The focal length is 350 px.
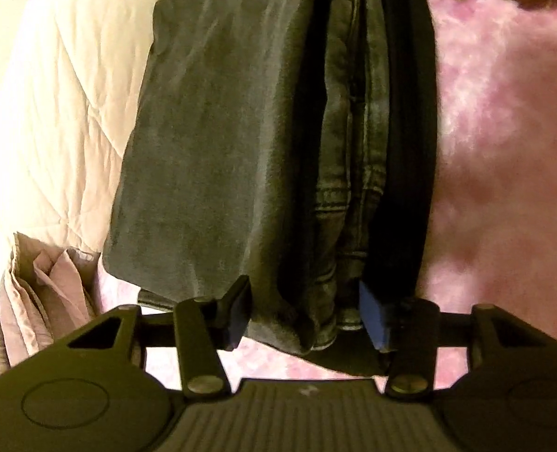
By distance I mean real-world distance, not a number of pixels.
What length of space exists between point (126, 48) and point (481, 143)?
369mm

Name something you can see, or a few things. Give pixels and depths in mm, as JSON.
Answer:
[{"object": "pink floral blanket", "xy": [547, 164], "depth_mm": 124}]

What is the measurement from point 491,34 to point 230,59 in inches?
6.47

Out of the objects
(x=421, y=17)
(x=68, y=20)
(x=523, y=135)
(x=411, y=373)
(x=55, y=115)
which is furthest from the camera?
(x=55, y=115)

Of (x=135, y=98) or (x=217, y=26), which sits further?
(x=135, y=98)

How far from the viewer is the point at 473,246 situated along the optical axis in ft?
0.493

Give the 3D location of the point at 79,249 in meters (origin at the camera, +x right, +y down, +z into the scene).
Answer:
(-0.326, 0.042, 0.494)

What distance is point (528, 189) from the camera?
131 mm

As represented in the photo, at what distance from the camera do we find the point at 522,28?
126mm

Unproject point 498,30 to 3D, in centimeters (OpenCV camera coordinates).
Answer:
(11.8, -10.7, 13.7)

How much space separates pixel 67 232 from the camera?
465 millimetres

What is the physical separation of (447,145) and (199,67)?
0.173 m

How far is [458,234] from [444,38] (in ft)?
0.374

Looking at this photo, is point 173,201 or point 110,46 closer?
point 173,201

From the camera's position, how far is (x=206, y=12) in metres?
0.243

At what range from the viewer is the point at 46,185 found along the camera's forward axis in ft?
1.331

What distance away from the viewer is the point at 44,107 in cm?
34.4

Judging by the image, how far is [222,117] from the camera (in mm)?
200
